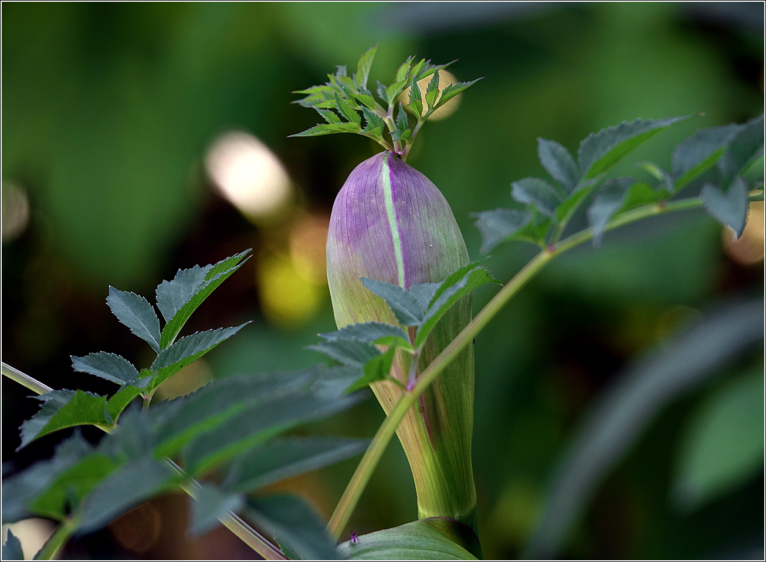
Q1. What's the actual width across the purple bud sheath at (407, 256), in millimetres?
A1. Approximately 42 millimetres.

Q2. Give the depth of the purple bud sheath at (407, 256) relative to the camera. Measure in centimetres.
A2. Approximately 30.8 centimetres.

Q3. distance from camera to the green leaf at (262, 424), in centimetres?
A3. About 22.6 centimetres.

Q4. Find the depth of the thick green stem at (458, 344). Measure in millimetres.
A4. Around 264 millimetres.

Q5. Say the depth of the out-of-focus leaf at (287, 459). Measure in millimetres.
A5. The camera is 233 millimetres from the out-of-focus leaf at (287, 459).

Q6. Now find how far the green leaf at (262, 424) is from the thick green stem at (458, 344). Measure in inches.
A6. roughly 2.5 inches

